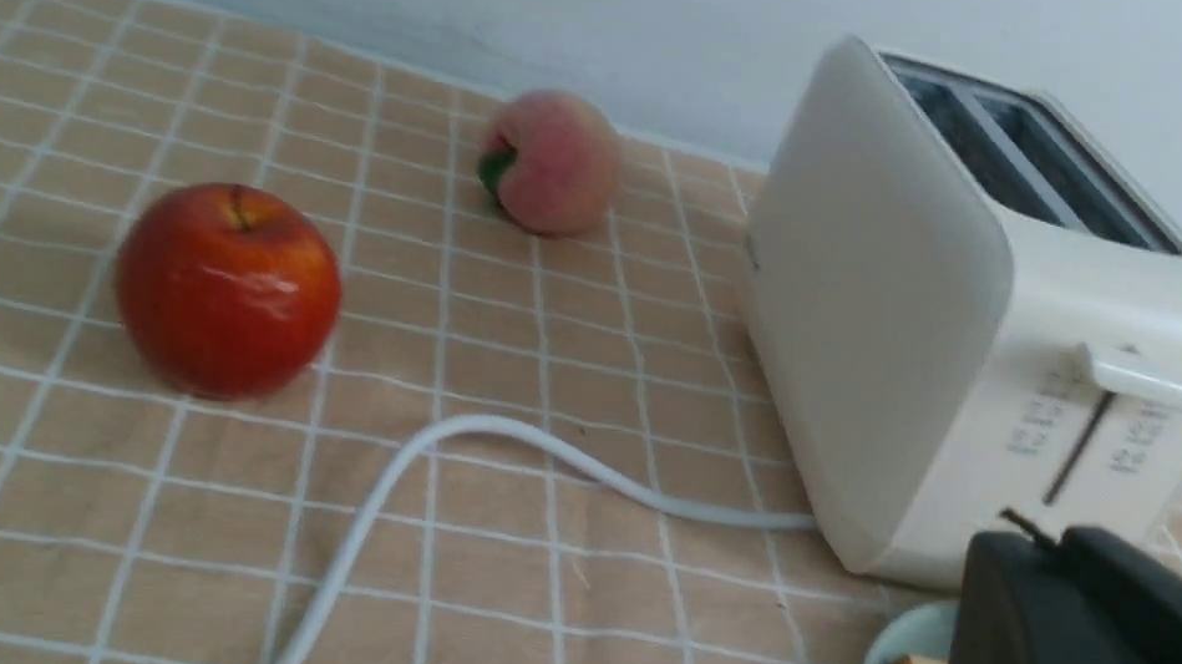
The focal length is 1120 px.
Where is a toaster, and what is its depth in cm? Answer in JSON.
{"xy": [1003, 332], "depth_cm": 38.1}
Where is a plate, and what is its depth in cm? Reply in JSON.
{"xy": [919, 633], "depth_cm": 42.7}
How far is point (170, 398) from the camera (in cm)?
41.0
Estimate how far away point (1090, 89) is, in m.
0.80
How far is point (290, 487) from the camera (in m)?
0.40
